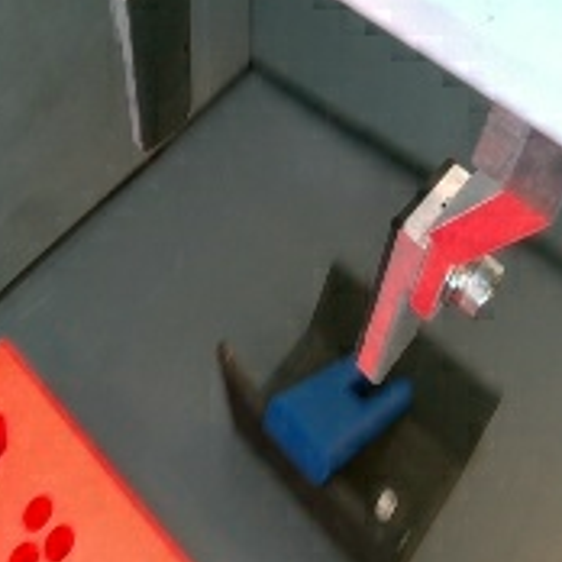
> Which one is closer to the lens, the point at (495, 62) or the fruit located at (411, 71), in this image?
Not in view
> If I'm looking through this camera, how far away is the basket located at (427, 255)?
Basket not found
